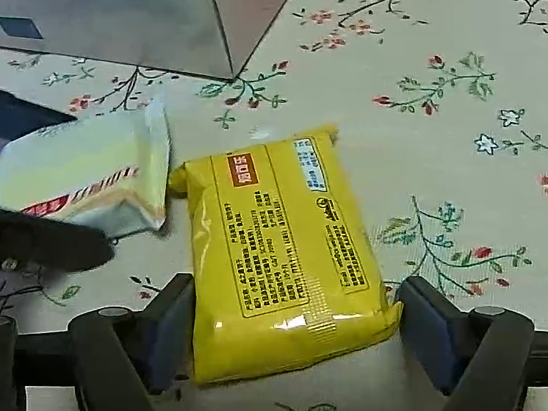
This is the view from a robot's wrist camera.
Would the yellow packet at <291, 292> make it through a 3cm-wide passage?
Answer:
No.
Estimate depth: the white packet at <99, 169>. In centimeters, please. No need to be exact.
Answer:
The depth is 18cm.
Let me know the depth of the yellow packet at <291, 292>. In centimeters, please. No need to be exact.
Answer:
Its depth is about 13cm.
